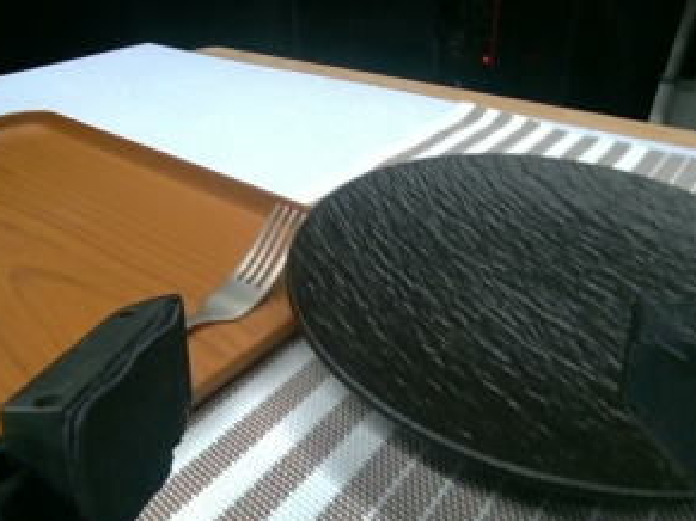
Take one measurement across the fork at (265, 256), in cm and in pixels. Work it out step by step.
True size ≈ 6.6 cm
Edges: (214, 322), (302, 211)
Size in the image = √((302 − 214)² + (322 − 211)²) = 142 px
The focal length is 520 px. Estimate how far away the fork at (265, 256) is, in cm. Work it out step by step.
Distance from the camera = focal length × true size / size in the image = 520 × 6.6 / 142 = 24.2 cm
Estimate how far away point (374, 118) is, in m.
0.43
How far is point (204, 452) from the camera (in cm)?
17.0
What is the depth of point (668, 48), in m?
1.48
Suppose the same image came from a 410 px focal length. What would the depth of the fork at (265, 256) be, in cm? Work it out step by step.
Distance from the camera = focal length × true size / size in the image = 410 × 6.6 / 142 = 19.1 cm
